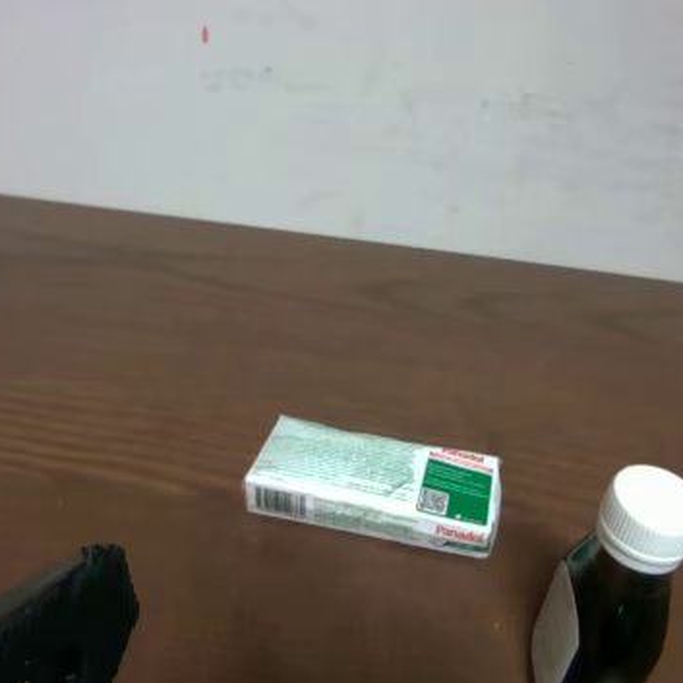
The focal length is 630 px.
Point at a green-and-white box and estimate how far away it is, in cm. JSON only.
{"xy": [355, 482], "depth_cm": 30.4}
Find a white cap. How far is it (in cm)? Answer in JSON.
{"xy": [651, 519], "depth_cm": 19.3}
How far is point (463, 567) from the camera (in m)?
0.302
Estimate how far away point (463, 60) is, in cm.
53.0
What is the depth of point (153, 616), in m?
0.262
